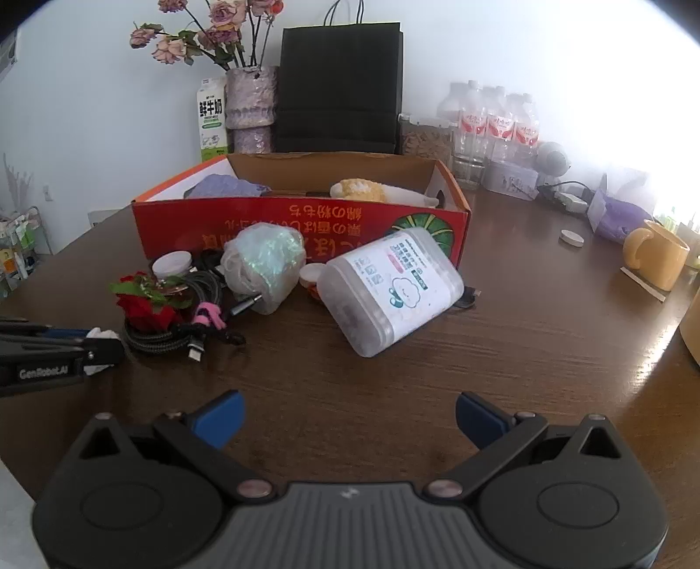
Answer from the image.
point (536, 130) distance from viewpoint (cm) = 54
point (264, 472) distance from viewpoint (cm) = 15
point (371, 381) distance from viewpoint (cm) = 20
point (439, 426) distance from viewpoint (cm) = 17
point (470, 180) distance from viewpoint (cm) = 55
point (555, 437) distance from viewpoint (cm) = 7
